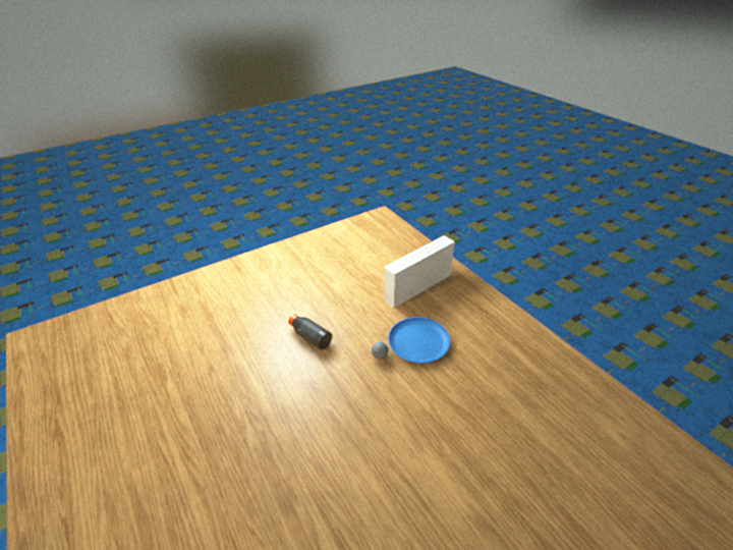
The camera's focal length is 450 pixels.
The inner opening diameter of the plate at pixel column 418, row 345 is 5 in.
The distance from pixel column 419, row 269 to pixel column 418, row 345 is 8 in.
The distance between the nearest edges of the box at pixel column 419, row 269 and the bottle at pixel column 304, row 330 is 7 in.
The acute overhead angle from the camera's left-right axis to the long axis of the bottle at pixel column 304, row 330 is 40 deg.
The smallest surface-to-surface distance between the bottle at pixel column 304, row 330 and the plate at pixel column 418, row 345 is 5 in.
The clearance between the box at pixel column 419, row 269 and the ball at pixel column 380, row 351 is 6 in.
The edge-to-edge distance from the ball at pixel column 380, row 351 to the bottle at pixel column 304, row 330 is 4 in.
